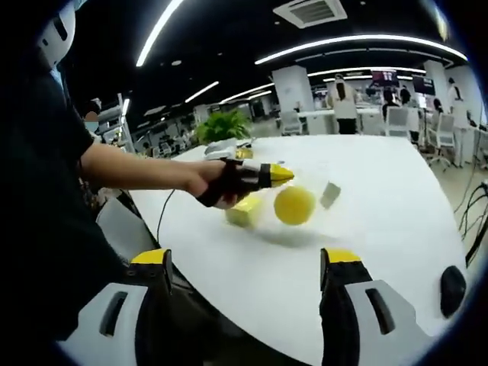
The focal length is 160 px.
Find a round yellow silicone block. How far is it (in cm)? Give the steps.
Position in the image: (293, 202)
Edge pixels: (276, 196), (311, 214)
Size in pixels = sqrt((311 - 276)**2 + (214 - 196)**2) = 39 px
Real size ~ 7.1 cm
Distance = focal length * real size / size in pixels = 160 * 7.1 / 39 = 29.1 cm
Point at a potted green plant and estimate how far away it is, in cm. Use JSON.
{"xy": [223, 125], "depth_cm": 93.3}
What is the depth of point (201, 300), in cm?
23.0
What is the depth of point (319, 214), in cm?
34.7
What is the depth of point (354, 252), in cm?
21.8
